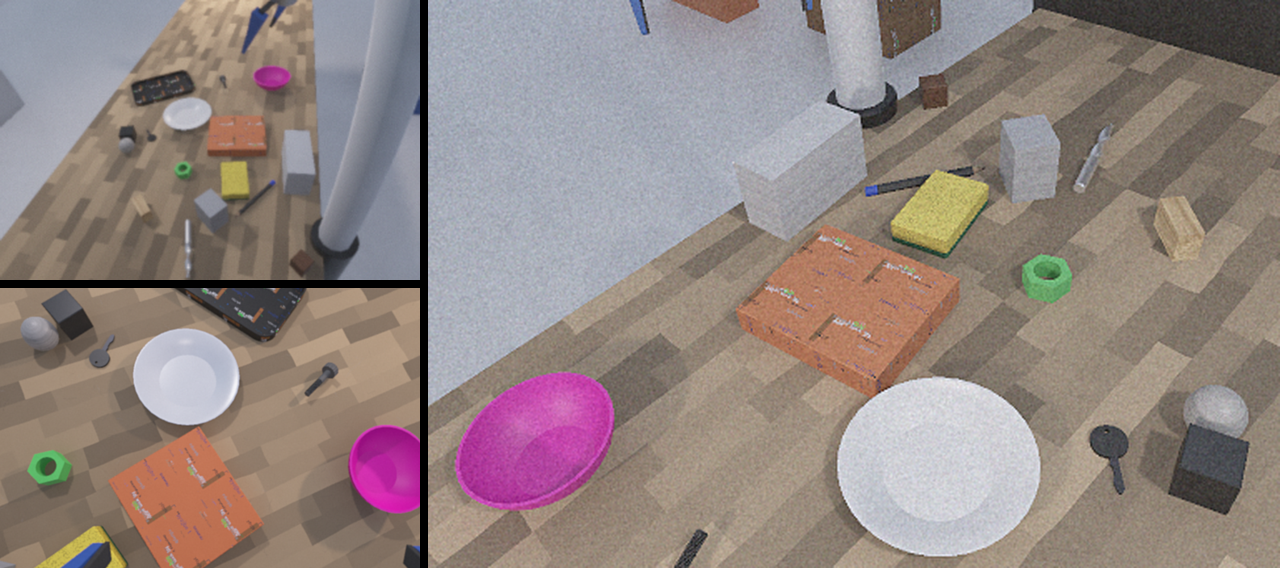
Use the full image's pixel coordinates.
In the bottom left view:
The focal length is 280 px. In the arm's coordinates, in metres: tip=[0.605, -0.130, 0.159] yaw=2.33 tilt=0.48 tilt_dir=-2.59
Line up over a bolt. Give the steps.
Bolt: pixel (326, 374)
Where the gripper would land: (220, 526)
Gap right in the image ≈ 0.158 m
Gap up in the image ≈ 0.225 m
Image right, in the arm's axes = (cos(yaw), sin(yaw)) = (cos(2.33), sin(2.33)) = (-0.688, 0.725)
Image up, in the arm's axes = (-sin(yaw), cos(yaw)) = (-0.725, -0.688)
Move = gap right × image right + gap up × image up = 0.158 × (-0.688, 0.725) + 0.225 × (-0.725, -0.688) = (-0.272, -0.040) m
Target = tip + move = (0.605, -0.130) + (-0.272, -0.040) = (0.333, -0.170) m
Length of the move = √((-0.272)² + (-0.040)²) = 0.275 m
Lined up to begin with (within 0.02 m)? 0.275 ≥ 0.02, so no
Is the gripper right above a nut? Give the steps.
Nut: pixel (42, 464)
Where the gripper would land: (220, 526)
Gap right in the image ≈ -0.231 m
Gap up in the image ≈ 0.076 m
Image right, in the arm's axes = (cos(yaw), sin(yaw)) = (cos(2.33), sin(2.33)) = (-0.688, 0.725)
Image up, in the arm's axes = (-sin(yaw), cos(yaw)) = (-0.725, -0.688)
Move = gap right × image right + gap up × image up = -0.231 × (-0.688, 0.725) + 0.076 × (-0.725, -0.688) = (0.104, -0.220) m
Target = tip + move = (0.605, -0.130) + (0.104, -0.220) = (0.709, -0.350) m
Length of the move = √(0.104² + (-0.220)²) = 0.243 m
Lined up (within 0.02 m)? 0.243 ≥ 0.02, so no
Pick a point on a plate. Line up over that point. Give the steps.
Plate: pixel (186, 376)
Where the gripper would land: (220, 526)
Gap right in the image ≈ -0.053 m
Gap up in the image ≈ 0.214 m
Image right, in the arm's axes = (cos(yaw), sin(yaw)) = (cos(2.33), sin(2.33)) = (-0.688, 0.725)
Image up, in the arm's axes = (-sin(yaw), cos(yaw)) = (-0.725, -0.688)
Move = gap right × image right + gap up × image up = -0.053 × (-0.688, 0.725) + 0.214 × (-0.725, -0.688) = (-0.119, -0.186) m
Target = tip + move = (0.605, -0.130) + (-0.119, -0.186) = (0.486, -0.316) m
Length of the move = √((-0.119)² + (-0.186)²) = 0.221 m
Lined up to begin with (within 0.02 m)? 0.221 ≥ 0.02, so no
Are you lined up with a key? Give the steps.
Key: pixel (101, 355)
Where the gripper would land: (220, 526)
Gap right in the image ≈ -0.176 m
Gap up in the image ≈ 0.240 m
Image right, in the arm's axes = (cos(yaw), sin(yaw)) = (cos(2.33), sin(2.33)) = (-0.688, 0.725)
Image up, in the arm's axes = (-sin(yaw), cos(yaw)) = (-0.725, -0.688)
Move = gap right × image right + gap up × image up = -0.176 × (-0.688, 0.725) + 0.240 × (-0.725, -0.688) = (-0.053, -0.293) m
Target = tip + move = (0.605, -0.130) + (-0.053, -0.293) = (0.552, -0.423) m
Length of the move = √((-0.053)² + (-0.293)²) = 0.298 m
Lined up (within 0.02 m)? 0.298 ≥ 0.02, so no
